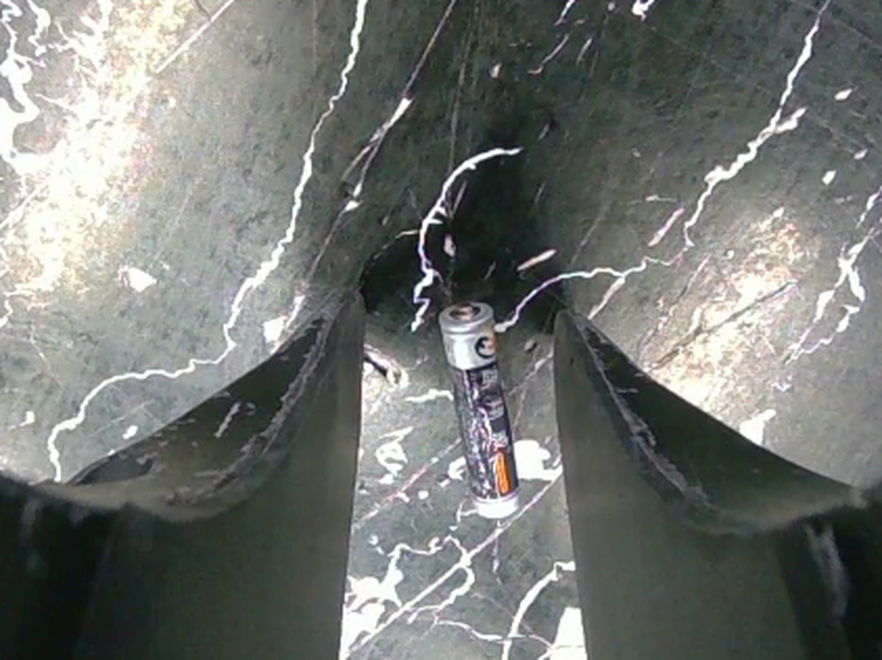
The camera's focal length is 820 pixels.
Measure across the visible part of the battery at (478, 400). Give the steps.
Physical size ≈ 4.3 cm
Edge pixels: (463, 303), (497, 516)
Size in pixels = √((497 − 463)² + (516 − 303)²) = 216 px
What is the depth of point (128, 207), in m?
0.15
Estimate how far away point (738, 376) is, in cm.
15.9
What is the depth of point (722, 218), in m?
0.15
